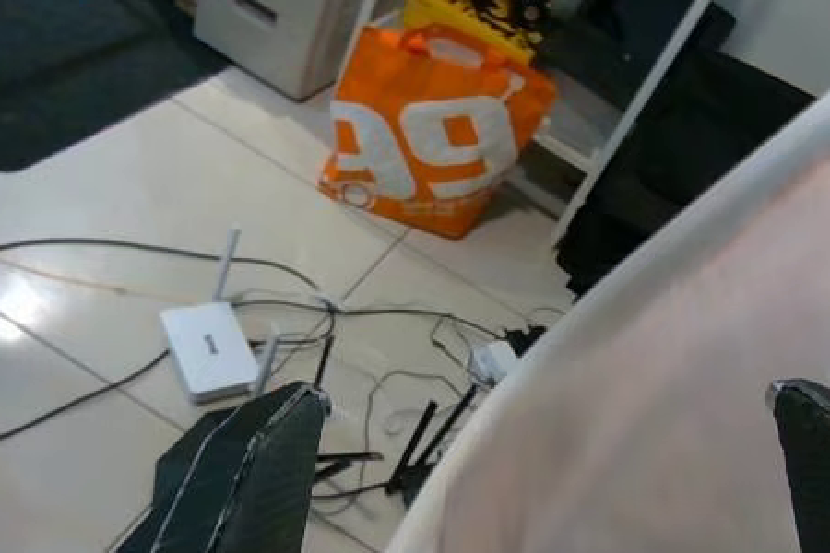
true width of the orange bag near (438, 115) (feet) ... 1.1
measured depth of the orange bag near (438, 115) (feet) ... 4.2
